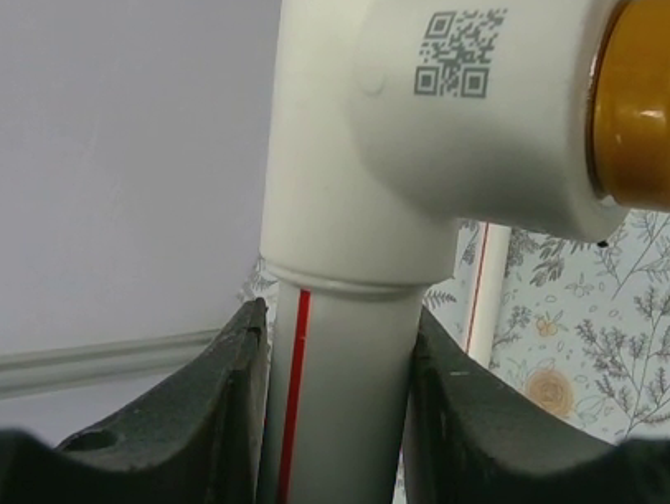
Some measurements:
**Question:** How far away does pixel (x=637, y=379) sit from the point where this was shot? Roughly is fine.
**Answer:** Estimated at 45cm.

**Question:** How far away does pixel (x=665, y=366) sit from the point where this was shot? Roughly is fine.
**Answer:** Estimated at 44cm.

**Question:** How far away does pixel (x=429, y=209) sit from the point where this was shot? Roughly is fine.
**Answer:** Estimated at 10cm.

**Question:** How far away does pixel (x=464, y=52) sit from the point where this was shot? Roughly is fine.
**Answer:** Estimated at 9cm.

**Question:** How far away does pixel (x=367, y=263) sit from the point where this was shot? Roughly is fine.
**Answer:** Estimated at 10cm.

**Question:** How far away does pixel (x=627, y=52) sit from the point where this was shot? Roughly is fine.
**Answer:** Estimated at 8cm.

